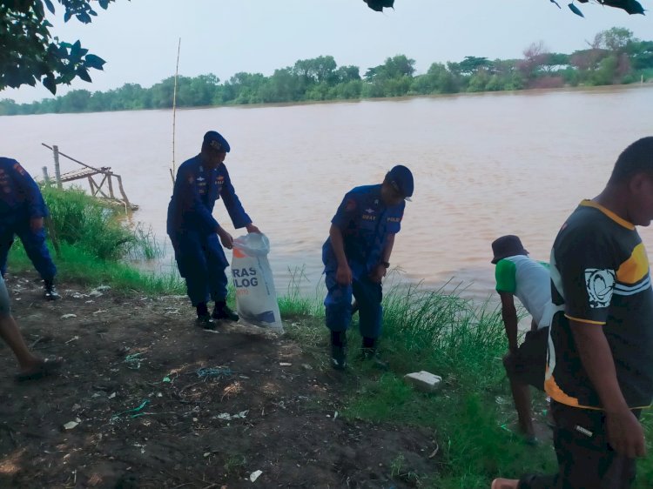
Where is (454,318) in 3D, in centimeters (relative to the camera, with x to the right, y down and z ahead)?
(109, 64, 503)

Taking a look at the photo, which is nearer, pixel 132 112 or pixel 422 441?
pixel 422 441

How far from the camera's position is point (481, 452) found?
3021 mm

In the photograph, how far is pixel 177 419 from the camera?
314 cm

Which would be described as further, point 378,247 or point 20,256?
point 20,256

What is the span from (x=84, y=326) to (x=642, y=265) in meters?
3.90

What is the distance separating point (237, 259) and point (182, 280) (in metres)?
2.90

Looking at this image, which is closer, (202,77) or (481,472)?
(481,472)

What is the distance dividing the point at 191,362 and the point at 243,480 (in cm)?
132

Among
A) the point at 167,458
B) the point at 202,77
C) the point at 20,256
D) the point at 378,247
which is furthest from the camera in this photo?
the point at 202,77

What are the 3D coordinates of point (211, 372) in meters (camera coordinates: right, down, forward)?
(-0.72, 0.80, 3.67)

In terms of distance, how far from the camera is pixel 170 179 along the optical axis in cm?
2178

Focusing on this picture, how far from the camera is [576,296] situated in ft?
5.88

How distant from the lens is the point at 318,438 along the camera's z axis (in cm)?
304

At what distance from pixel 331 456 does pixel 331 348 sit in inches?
43.8

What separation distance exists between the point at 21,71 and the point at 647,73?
165 feet

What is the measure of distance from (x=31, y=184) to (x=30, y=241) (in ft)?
1.71

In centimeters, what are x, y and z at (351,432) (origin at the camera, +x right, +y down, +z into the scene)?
(13, 101, 316)

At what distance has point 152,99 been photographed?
5922 centimetres

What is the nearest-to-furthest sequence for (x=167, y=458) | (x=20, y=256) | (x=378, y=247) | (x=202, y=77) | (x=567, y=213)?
(x=167, y=458)
(x=378, y=247)
(x=20, y=256)
(x=567, y=213)
(x=202, y=77)

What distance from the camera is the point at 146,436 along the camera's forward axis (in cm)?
295

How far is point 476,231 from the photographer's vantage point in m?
11.8

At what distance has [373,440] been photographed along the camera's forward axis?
10.1ft
